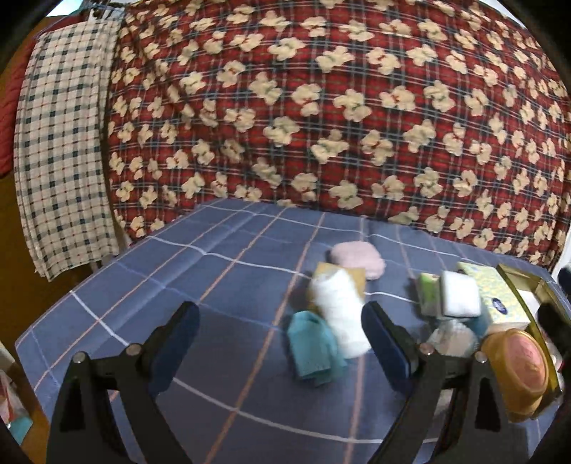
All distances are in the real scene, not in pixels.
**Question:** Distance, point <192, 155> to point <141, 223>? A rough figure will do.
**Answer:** 32 cm

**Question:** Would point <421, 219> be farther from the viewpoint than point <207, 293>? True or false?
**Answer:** true

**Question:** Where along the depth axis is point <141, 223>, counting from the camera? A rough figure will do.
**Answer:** 66 cm

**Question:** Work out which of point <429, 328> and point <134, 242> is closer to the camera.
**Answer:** point <429, 328>

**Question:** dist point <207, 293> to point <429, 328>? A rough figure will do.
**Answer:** 27 cm

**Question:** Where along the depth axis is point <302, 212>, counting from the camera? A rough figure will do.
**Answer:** 50 cm

